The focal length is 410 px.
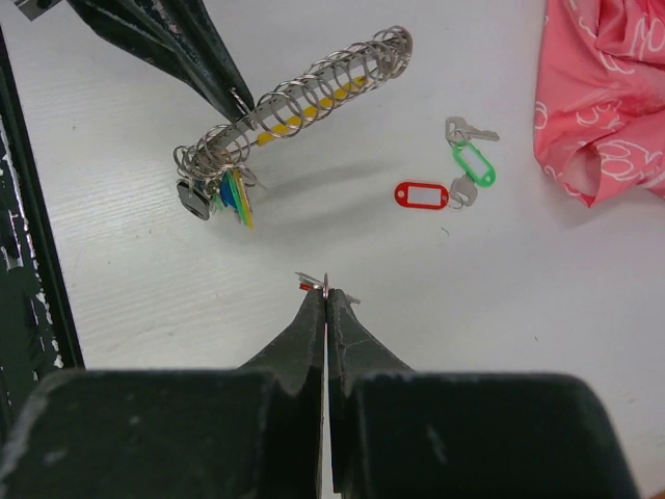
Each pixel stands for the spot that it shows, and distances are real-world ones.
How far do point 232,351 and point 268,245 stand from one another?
0.287 feet

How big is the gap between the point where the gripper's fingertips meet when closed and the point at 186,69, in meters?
0.110

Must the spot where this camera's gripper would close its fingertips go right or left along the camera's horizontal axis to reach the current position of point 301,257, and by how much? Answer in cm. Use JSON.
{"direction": "left", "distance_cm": 2.3}

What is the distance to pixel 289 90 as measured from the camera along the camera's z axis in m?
0.175

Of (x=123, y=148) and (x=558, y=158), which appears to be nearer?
(x=123, y=148)

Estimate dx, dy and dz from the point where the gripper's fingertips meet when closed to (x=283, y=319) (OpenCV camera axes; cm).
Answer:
(-3.7, 3.8, 17.3)

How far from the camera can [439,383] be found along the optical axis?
0.034 m

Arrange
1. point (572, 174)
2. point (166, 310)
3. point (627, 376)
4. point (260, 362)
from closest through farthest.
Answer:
point (260, 362), point (166, 310), point (572, 174), point (627, 376)

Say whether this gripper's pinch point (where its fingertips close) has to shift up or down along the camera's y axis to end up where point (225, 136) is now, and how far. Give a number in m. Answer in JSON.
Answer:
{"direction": "up", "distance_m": 0.071}

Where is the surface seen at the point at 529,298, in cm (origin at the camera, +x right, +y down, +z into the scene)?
(17.6, 4.3, 36.0)

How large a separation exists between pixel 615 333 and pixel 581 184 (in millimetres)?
145

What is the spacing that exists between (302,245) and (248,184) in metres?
0.066

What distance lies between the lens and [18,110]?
0.307m

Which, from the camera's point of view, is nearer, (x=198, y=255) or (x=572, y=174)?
(x=198, y=255)

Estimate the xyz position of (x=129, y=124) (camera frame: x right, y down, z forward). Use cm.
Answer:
(-16.1, -10.0, 31.9)

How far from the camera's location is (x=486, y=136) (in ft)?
1.209

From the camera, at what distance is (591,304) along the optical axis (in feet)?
1.212

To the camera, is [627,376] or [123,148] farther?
[627,376]

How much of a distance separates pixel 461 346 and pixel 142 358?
25.6 centimetres

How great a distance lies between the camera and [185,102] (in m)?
0.328

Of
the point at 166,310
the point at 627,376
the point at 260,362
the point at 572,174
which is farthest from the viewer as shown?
the point at 627,376

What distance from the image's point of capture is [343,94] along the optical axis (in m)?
0.181

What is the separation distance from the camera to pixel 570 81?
363 mm

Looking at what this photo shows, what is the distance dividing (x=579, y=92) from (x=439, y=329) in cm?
24.6

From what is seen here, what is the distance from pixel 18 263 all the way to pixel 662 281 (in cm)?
55.4

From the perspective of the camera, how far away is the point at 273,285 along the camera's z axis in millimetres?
324

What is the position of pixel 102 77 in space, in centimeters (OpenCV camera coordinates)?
(-18.3, -13.8, 31.9)
